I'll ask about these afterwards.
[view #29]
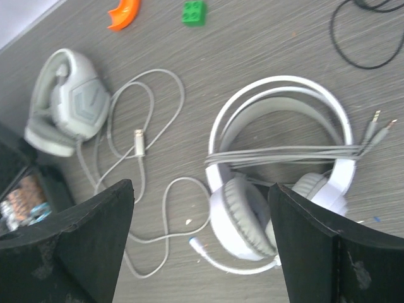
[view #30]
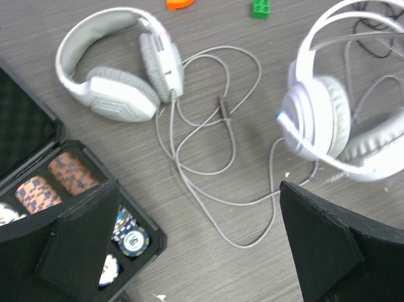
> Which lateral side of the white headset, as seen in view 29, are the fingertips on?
Right
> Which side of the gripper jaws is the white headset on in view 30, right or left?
Left
